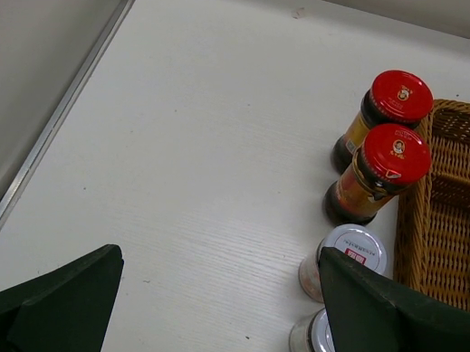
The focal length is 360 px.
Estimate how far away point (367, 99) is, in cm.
37.8
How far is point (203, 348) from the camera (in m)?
0.376
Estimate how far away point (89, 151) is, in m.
0.460
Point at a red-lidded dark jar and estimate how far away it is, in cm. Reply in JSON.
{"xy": [398, 98], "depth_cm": 36.4}
